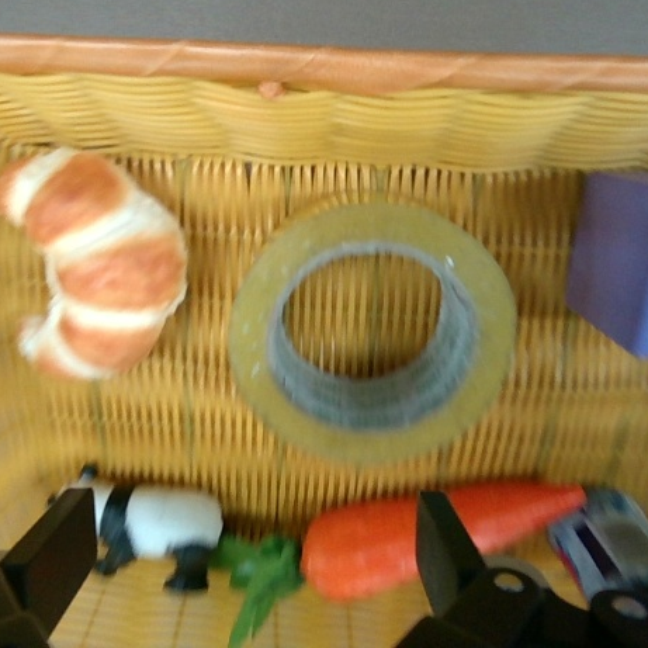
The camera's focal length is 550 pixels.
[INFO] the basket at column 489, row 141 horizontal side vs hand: Right
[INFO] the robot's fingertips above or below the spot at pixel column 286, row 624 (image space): Above
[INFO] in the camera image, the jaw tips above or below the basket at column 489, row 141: Below
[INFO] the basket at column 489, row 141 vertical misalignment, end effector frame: 12.6 centimetres up
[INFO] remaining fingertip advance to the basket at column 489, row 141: 5.9 centimetres
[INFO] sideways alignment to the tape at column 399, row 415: 5.8 centimetres right
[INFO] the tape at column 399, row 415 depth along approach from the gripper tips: 7.2 centimetres
